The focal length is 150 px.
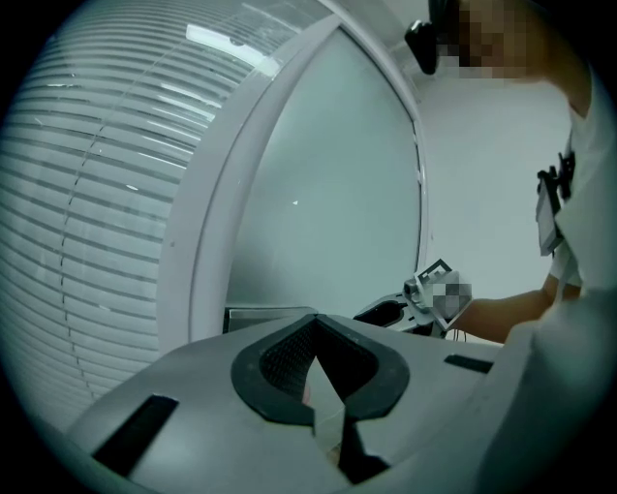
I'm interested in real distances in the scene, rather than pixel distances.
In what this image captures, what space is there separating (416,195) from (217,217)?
3.153 feet

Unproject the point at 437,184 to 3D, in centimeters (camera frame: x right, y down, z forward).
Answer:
(93.5, -45.5, 80.6)

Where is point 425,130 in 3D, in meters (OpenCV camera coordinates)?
(1.044, -1.047, 0.876)

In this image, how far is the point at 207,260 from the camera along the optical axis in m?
0.13

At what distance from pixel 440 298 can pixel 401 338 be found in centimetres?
17.3

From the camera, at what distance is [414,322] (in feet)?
0.58

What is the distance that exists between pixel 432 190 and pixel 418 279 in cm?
101.9

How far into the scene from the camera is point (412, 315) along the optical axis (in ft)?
0.62

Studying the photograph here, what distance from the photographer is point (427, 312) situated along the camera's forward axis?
17.2cm

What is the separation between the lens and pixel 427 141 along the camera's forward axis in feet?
2.82

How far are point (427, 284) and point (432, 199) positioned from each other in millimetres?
992

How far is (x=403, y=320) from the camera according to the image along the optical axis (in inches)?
7.52

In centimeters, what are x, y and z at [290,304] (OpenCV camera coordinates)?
(-3.3, 10.4, 25.3)

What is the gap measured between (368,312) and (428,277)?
0.12 meters

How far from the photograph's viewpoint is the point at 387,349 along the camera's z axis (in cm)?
5.5

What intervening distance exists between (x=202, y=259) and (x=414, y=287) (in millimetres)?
298

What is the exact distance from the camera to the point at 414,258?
2.266 feet

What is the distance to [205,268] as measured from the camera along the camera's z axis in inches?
5.09
